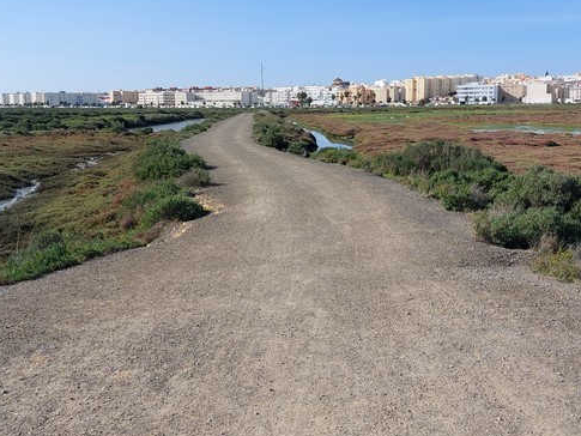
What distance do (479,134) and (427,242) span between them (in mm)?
56097

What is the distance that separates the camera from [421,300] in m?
8.96

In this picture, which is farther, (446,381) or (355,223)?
(355,223)

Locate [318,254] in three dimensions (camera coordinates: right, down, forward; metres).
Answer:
(0.50, 0.66, 11.87)

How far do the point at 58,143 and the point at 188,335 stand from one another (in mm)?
59834

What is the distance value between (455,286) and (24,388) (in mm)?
5904

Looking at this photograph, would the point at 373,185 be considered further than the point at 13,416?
Yes

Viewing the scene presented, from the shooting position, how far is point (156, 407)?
19.3 ft

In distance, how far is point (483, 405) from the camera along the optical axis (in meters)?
5.66

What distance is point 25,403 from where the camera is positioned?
6.12 m

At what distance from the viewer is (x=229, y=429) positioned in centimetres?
541

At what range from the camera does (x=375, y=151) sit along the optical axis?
1659 inches

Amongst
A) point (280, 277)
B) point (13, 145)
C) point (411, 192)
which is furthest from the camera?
point (13, 145)

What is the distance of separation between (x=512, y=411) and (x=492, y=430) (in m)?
0.42

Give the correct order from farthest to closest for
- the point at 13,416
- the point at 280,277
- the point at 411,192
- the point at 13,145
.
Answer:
the point at 13,145, the point at 411,192, the point at 280,277, the point at 13,416

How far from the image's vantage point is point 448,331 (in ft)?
25.1

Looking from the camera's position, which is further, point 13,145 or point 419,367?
point 13,145

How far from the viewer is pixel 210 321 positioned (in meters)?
8.39

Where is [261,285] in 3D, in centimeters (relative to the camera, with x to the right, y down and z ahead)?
(-43, 103, 1001)

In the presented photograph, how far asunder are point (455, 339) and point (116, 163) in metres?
39.6

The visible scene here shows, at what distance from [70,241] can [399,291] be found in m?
10.4

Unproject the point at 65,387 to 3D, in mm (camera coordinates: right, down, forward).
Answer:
(-2172, 1639, 6456)

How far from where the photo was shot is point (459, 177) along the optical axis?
66.3 feet
